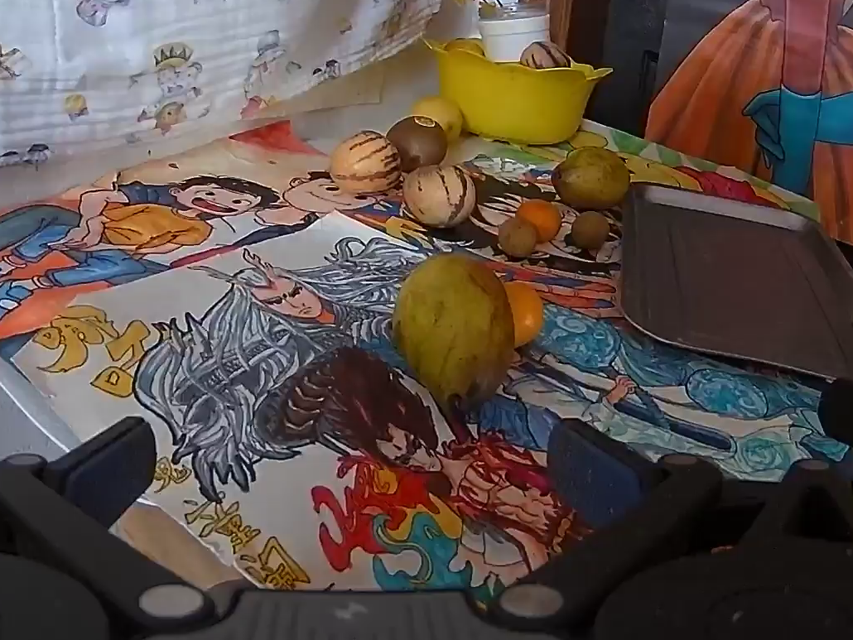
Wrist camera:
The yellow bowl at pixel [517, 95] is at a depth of 607 millimetres.
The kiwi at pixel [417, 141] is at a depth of 517 millimetres.
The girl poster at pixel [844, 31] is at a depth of 666 millimetres.
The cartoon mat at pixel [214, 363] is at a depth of 249 millimetres.
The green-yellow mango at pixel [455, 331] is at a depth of 238 millimetres.
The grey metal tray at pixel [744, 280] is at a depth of 386 millimetres.
